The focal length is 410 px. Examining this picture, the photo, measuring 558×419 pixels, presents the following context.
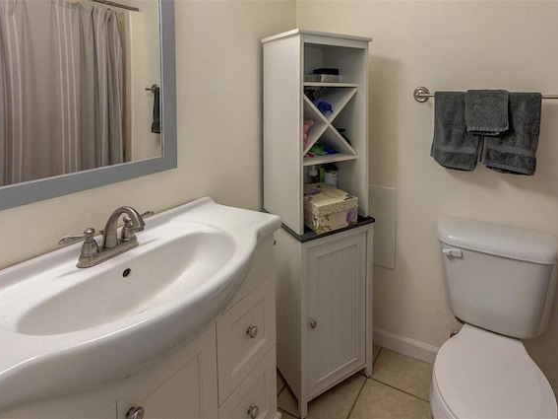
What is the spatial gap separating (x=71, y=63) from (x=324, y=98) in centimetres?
106

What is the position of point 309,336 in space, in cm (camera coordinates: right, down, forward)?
(13, 52, 168)

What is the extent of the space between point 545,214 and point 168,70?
1.49m

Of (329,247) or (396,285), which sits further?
(396,285)

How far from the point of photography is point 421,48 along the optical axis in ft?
5.66

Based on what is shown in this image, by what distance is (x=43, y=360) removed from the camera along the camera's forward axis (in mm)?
654

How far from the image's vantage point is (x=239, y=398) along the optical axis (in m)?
1.26

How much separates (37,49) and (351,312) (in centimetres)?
148

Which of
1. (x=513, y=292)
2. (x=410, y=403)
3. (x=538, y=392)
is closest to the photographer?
(x=538, y=392)

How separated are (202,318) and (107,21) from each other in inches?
35.0

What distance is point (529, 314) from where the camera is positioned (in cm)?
148

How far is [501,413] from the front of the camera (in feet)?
3.80

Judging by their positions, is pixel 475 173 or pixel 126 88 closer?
pixel 126 88

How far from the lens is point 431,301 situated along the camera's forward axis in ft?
6.28

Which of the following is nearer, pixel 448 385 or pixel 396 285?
pixel 448 385

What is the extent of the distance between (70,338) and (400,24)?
1.71m

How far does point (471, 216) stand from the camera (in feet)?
5.64

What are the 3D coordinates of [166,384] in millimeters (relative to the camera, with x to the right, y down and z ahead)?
(-260, 404, 954)

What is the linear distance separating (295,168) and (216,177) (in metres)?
0.32

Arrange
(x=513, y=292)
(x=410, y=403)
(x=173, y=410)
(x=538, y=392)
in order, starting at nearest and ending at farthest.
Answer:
(x=173, y=410), (x=538, y=392), (x=513, y=292), (x=410, y=403)

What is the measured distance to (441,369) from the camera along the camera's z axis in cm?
135

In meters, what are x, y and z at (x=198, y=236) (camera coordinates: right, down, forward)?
(-0.25, 0.08, 1.28)

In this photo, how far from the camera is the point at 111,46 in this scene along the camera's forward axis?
1200mm
